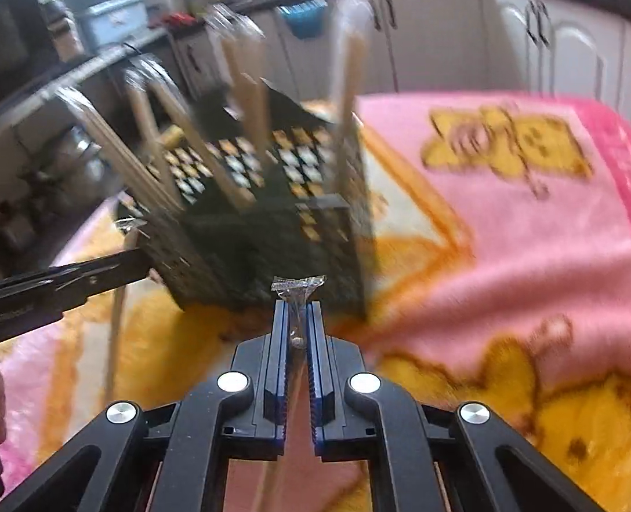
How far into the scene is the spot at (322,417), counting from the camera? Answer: Approx. 7.2 cm
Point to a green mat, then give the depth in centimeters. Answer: I can't answer that: there isn't a green mat in the photo.
